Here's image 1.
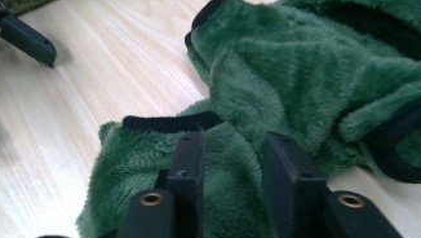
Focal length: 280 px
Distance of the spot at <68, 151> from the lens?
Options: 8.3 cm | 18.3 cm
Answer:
18.3 cm
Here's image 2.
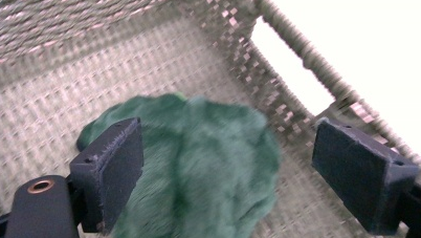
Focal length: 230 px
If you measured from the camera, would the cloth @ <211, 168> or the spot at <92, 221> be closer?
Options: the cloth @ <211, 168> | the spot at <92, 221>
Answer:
the spot at <92, 221>
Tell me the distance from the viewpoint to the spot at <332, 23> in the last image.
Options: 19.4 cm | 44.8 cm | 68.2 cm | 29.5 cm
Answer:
29.5 cm
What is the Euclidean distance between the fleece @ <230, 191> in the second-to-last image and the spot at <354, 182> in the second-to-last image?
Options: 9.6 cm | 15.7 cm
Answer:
9.6 cm
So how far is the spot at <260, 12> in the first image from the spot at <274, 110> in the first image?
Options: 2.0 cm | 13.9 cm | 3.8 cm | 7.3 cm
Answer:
7.3 cm
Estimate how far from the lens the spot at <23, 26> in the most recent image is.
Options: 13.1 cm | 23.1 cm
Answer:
23.1 cm
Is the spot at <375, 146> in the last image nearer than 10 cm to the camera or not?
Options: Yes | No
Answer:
Yes
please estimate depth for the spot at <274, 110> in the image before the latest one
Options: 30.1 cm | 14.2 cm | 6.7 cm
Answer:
14.2 cm
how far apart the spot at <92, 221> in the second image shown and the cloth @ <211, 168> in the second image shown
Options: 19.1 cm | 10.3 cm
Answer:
10.3 cm
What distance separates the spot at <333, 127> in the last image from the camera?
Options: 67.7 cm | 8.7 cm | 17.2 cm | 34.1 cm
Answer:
8.7 cm
